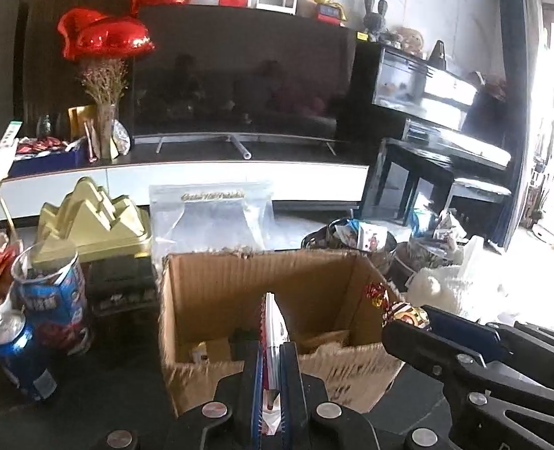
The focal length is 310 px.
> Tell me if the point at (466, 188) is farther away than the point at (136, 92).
Yes
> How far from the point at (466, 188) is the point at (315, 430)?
194.2 centimeters
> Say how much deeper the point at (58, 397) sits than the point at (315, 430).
20.1 centimeters
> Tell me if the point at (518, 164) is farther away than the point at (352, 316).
Yes
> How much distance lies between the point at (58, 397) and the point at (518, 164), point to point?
254.9 centimeters
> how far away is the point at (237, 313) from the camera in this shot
37.4 centimeters
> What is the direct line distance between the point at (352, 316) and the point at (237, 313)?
15.0 centimeters
